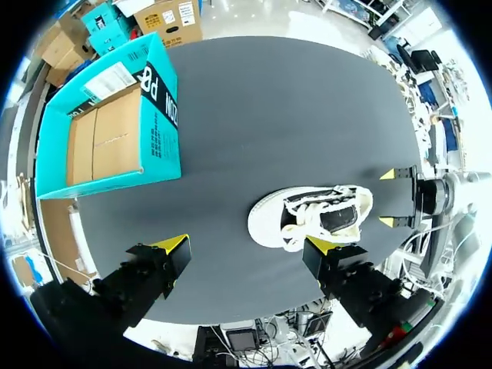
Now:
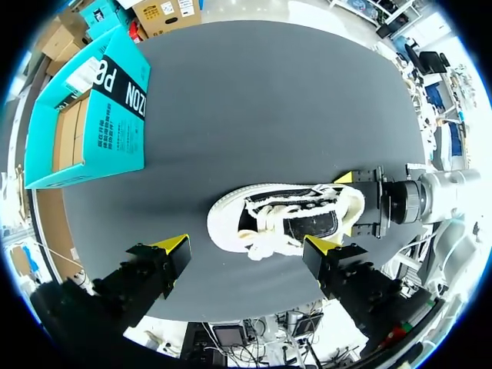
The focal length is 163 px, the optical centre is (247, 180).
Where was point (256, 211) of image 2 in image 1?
[295, 209]
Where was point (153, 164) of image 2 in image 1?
[190, 173]
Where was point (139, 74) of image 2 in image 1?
[171, 84]
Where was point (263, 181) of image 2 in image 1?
[293, 185]
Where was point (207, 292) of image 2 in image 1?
[243, 290]
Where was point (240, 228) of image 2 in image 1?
[284, 224]
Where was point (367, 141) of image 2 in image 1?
[371, 146]
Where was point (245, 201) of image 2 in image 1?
[284, 201]
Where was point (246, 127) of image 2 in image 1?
[276, 139]
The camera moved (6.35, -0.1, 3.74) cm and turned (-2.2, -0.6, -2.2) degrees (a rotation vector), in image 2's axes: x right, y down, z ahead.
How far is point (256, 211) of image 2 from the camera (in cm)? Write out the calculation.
Match in image 1: (295, 209)
Lens distortion: small
Corrected for the turn = (295, 209) rotated by (2.2, 0.6, 2.2) degrees = (296, 205)
Disparity in x = 296 − 256 = 40 px
Pixels from centre = 296 − 247 = 49 px
Depth = (focal length × move right − pixels from centre × move ahead) / disparity = (163 × 6.35 − 49 × 3.74) / 40 = (1035.05 − 183.26) / 40 = 851.79 / 40 = 21.3 cm
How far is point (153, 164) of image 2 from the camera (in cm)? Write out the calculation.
Match in image 1: (190, 173)
Lens distortion: too large to triangulate
Estimated depth ≈ 24.5 cm
